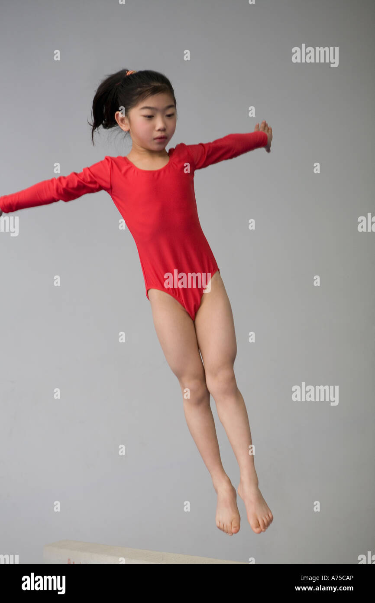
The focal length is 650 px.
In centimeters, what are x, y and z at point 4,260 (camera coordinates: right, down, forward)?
(-110, -24, 390)

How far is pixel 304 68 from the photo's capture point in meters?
3.76

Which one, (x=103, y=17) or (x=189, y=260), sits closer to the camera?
(x=189, y=260)

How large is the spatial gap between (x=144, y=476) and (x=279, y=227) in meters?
1.65

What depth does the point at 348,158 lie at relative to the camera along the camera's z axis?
375 centimetres

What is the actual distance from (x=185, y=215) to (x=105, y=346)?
5.46 ft

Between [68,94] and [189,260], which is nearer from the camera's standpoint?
[189,260]

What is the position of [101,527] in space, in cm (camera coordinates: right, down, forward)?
(-50, 133, 382)

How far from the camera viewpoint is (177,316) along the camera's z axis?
2322mm

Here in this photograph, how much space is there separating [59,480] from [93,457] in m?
0.24

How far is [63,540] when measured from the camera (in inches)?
129

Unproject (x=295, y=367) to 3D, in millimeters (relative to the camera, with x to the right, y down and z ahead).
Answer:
(618, 376, 3717)

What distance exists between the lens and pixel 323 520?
3719mm

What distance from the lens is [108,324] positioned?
12.5 feet

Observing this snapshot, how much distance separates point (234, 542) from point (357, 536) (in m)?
0.71

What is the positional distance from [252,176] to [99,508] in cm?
214

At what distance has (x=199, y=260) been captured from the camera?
7.73 feet

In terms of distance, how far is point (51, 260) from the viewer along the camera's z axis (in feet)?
12.7

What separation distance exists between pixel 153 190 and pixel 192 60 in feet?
5.78

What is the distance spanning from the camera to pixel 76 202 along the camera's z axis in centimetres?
387
